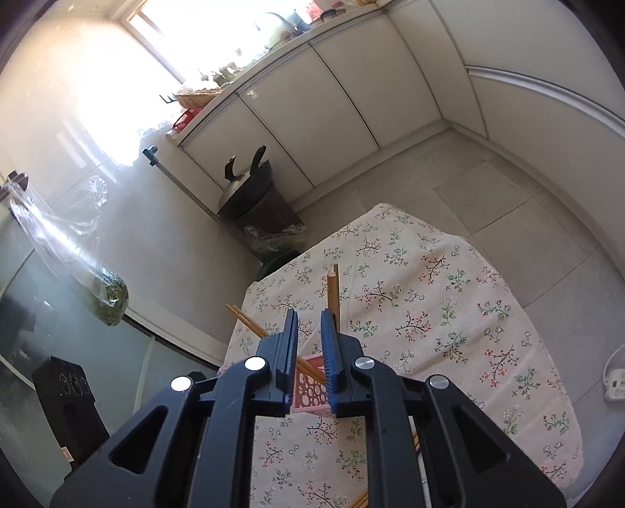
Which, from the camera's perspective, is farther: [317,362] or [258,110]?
[258,110]

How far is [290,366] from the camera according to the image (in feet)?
0.272

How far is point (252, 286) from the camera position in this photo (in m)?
0.681

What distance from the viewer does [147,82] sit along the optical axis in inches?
36.61

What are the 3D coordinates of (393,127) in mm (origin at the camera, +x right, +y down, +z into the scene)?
(424, -653, 1022)

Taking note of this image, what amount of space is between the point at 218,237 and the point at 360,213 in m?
0.643

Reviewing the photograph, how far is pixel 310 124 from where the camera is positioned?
1009 millimetres

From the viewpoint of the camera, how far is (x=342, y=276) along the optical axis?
482mm

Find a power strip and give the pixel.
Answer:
[615,377]

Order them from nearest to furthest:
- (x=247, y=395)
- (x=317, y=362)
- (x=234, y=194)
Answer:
(x=247, y=395)
(x=317, y=362)
(x=234, y=194)

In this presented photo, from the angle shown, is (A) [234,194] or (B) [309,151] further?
(B) [309,151]

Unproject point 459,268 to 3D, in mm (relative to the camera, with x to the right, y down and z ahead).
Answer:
(248, 17, 339)

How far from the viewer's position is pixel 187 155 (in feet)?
3.450

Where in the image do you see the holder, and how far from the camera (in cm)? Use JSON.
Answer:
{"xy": [310, 386], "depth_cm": 28.5}

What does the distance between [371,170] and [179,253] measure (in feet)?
3.314

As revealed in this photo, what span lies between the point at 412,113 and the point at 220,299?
122.9cm

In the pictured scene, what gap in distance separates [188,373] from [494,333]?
0.639 metres

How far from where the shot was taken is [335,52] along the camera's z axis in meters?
0.762

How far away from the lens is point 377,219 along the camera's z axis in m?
0.519
